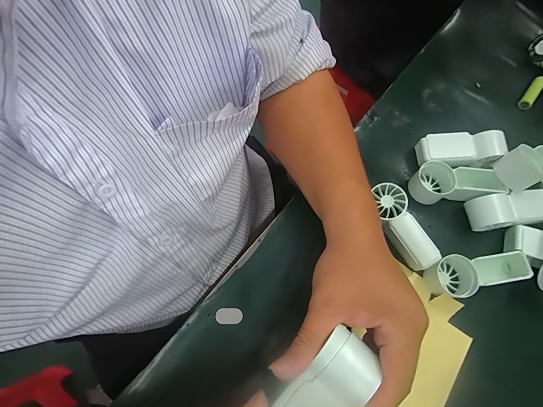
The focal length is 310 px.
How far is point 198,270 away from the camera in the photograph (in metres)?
0.330

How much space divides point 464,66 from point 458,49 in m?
0.029

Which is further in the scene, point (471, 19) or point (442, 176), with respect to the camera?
point (471, 19)

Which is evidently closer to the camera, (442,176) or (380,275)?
(380,275)

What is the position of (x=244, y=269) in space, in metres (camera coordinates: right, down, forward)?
(-0.028, 0.069, 0.317)

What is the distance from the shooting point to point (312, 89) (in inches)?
11.58

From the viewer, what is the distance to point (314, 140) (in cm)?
27.6

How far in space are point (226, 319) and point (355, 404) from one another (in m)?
0.148

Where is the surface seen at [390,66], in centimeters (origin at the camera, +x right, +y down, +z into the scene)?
(20.4, -23.5, 51.9)

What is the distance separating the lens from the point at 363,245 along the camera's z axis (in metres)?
0.227

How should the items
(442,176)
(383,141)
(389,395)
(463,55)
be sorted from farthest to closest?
(463,55), (383,141), (442,176), (389,395)

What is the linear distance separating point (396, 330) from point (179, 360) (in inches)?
8.17

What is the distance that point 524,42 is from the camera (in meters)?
0.405

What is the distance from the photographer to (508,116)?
1.263 ft

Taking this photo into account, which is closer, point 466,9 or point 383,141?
point 383,141

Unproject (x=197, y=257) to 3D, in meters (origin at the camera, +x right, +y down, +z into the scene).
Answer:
(-0.078, 0.056, 0.321)

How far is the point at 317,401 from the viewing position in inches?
7.64

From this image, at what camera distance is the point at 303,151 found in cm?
28.2

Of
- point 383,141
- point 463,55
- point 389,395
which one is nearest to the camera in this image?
point 389,395

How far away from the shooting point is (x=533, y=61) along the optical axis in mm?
401

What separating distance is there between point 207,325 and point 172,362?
4.5 cm

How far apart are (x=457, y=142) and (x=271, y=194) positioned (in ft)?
0.873

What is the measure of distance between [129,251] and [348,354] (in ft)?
0.640
